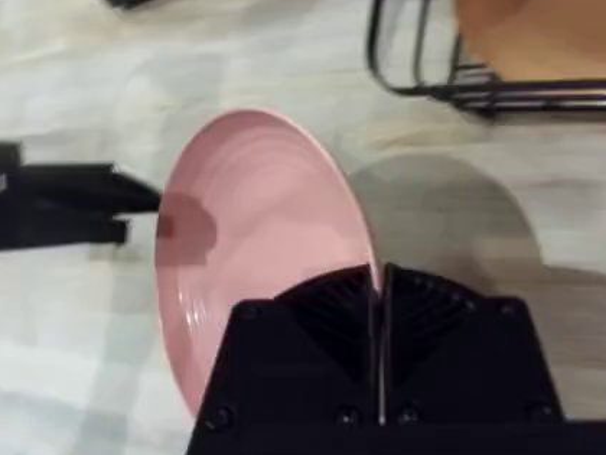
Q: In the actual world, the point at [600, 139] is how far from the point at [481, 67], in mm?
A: It comes to 93 mm.
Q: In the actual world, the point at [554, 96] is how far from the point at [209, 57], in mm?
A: It comes to 330 mm.
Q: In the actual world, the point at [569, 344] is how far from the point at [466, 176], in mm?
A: It comes to 124 mm.
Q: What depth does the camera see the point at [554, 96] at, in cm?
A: 27.1 cm.
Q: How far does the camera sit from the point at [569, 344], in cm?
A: It's roughly 29.6 cm from the lens.
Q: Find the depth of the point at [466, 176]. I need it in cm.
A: 34.5 cm from the camera.
